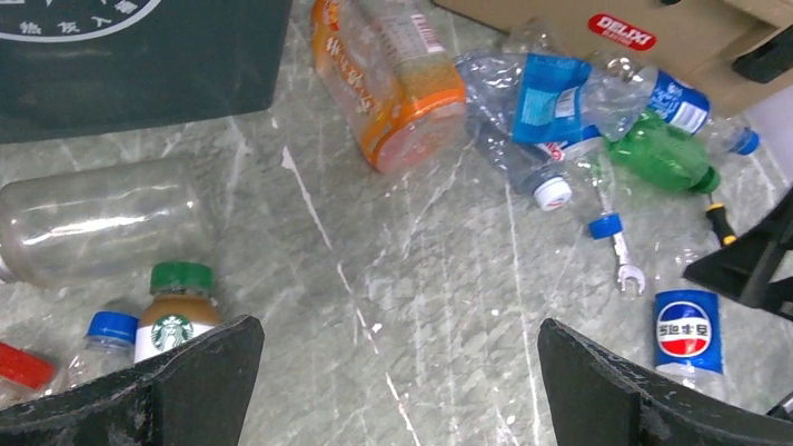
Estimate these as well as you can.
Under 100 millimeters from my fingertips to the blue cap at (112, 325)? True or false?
False
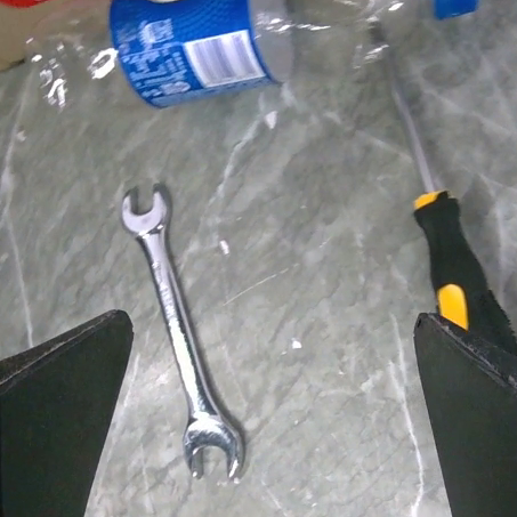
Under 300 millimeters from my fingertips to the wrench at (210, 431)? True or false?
True
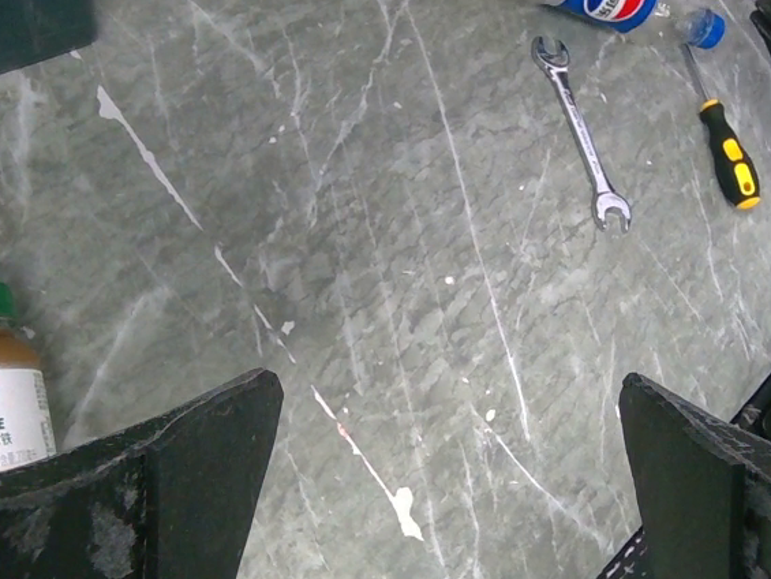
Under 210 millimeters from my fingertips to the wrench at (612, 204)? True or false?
False
